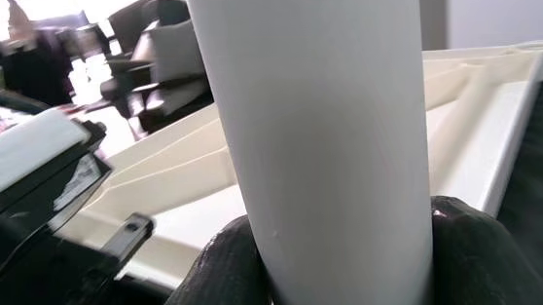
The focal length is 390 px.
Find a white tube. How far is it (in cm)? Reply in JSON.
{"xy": [309, 36], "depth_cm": 5.6}
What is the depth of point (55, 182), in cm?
12.0
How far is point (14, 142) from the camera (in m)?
0.114
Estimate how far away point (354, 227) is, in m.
0.063
